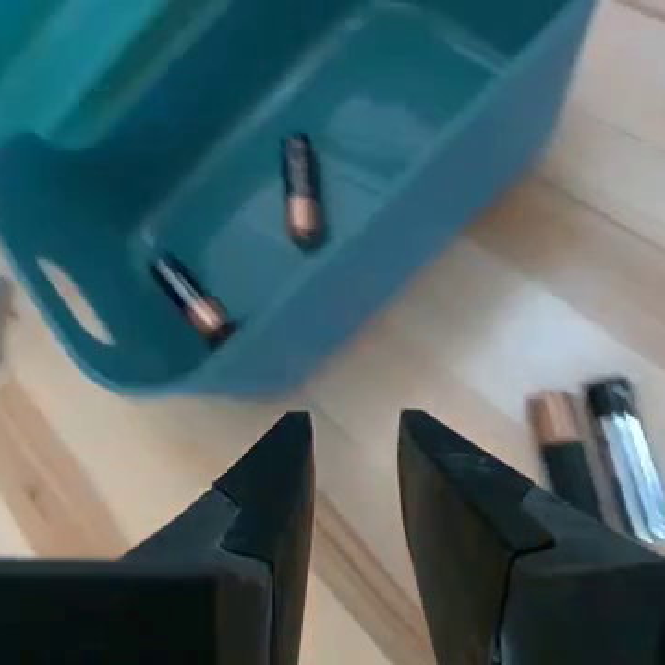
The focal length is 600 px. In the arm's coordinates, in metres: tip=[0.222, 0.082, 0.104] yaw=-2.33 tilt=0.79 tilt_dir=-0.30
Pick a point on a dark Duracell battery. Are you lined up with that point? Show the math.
Dark Duracell battery: pixel (300, 169)
Where the gripper would land if lowered vertically: (455, 489)
Offset right in the image ≈ -0.050 m
Offset up in the image ≈ 0.131 m
Image right, in the arm's axes = (cos(yaw), sin(yaw)) = (cos(-2.33), sin(-2.33)) = (-0.688, -0.725)
Image up, in the arm's axes = (-sin(yaw), cos(yaw)) = (0.725, -0.688)
Move = offset right × image right + offset up × image up = -0.050 × (-0.688, -0.725) + 0.131 × (0.725, -0.688) = (0.129, -0.054) m
Target = tip + move = (0.222, 0.082) + (0.129, -0.054) = (0.351, 0.028) m
Length of the move = √(0.129² + (-0.054)²) = 0.140 m
Lined up (within 0.02 m)? 0.140 ≥ 0.02, so no
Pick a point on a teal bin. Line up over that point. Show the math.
Teal bin: pixel (420, 82)
Where the gripper would land if lowered vertically: (455, 489)
Offset right in the image ≈ 0.001 m
Offset up in the image ≈ 0.169 m
Image right, in the arm's axes = (cos(yaw), sin(yaw)) = (cos(-2.33), sin(-2.33)) = (-0.688, -0.725)
Image up, in the arm's axes = (-sin(yaw), cos(yaw)) = (0.725, -0.688)
Move = offset right × image right + offset up × image up = 0.001 × (-0.688, -0.725) + 0.169 × (0.725, -0.688) = (0.122, -0.117) m
Target = tip + move = (0.222, 0.082) + (0.122, -0.117) = (0.344, -0.035) m
Length of the move = √(0.122² + (-0.117)²) = 0.169 m
Lined up to begin with (within 0.02 m)? 0.169 ≥ 0.02, so no
